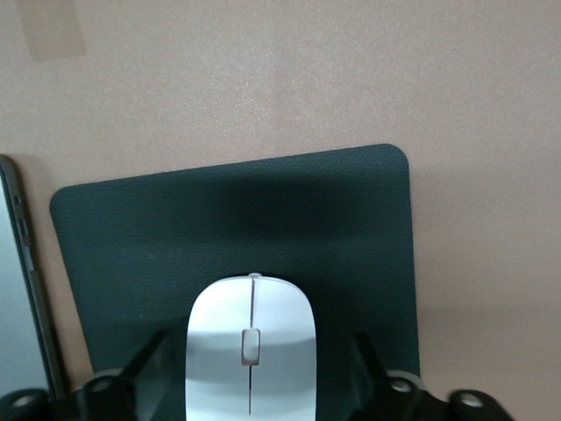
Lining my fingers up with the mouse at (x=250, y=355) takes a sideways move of 4 mm to the left.
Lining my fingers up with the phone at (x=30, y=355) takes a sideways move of 107 mm to the left.
